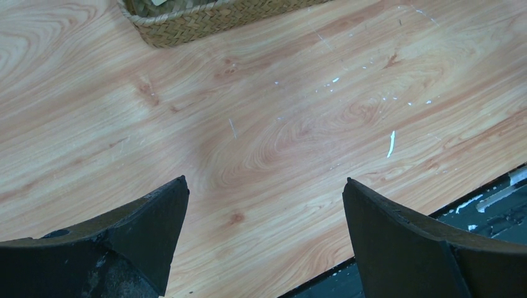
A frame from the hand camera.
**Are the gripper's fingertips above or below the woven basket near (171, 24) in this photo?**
below

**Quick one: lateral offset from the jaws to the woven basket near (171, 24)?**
left 8.4 cm

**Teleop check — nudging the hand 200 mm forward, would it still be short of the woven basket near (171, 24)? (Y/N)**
N

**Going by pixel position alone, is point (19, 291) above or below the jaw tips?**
below

